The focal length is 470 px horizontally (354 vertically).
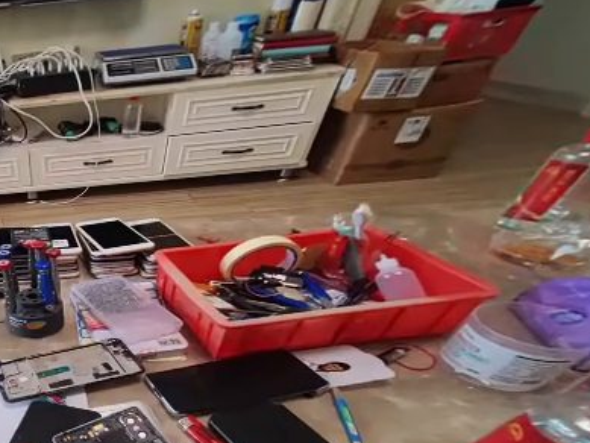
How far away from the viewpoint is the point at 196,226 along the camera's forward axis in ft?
3.087

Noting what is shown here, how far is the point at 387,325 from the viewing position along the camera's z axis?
663 millimetres

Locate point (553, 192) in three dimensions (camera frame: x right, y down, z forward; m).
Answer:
(0.316, -0.032, 1.033)

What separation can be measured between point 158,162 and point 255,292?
1416mm

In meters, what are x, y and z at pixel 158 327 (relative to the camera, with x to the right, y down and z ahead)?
(-0.125, 0.152, 0.576)

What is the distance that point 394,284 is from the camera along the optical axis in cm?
74.1

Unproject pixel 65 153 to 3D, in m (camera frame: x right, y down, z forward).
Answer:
(-0.737, -0.389, 1.791)

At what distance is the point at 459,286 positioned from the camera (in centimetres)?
71.7

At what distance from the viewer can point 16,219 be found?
1667 millimetres

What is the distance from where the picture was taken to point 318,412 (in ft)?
1.740

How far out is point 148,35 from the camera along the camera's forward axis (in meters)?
1.925

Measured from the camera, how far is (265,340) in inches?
23.03

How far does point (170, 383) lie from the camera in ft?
2.154
